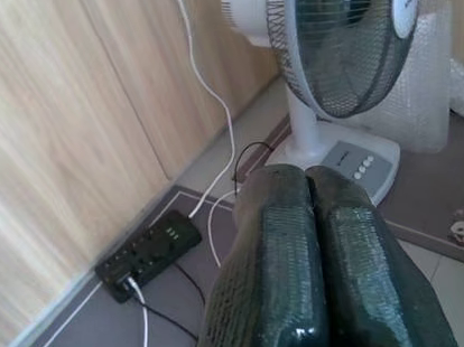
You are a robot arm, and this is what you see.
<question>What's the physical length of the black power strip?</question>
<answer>194 mm</answer>
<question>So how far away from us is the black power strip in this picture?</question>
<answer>858 mm</answer>
